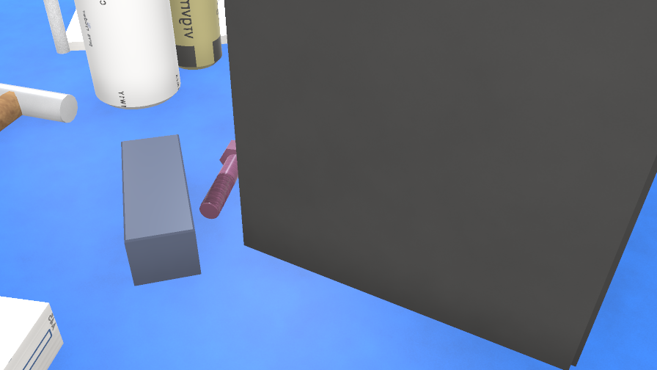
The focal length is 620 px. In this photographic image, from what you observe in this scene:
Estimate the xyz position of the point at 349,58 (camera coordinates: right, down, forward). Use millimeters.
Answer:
(11, -67, 329)

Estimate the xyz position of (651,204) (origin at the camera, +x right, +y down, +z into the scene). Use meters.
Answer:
(0.266, 0.016, 0.509)

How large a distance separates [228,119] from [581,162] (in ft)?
1.242

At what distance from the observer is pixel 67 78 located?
0.662 metres

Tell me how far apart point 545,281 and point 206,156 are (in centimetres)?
31.7

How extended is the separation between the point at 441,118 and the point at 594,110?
7.4 centimetres

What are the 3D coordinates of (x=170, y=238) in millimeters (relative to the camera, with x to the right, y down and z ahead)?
(-104, 35, 406)

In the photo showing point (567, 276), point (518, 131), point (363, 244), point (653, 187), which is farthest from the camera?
point (653, 187)

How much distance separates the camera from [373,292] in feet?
1.375

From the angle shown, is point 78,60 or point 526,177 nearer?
point 526,177

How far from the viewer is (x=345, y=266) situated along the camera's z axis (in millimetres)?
418

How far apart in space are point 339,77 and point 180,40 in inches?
14.67

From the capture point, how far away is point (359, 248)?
1.321 feet

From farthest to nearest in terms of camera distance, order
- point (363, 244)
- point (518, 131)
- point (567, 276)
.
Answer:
point (363, 244)
point (567, 276)
point (518, 131)

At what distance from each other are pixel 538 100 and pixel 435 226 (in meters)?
0.102

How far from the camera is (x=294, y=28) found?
13.21 inches

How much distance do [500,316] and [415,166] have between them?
0.110 m

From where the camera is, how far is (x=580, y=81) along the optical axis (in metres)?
0.278

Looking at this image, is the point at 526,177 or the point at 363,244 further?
the point at 363,244

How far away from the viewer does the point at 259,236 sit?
444 millimetres

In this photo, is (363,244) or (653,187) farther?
(653,187)

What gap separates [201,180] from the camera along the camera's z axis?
1.713ft

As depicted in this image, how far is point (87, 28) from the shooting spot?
566 millimetres
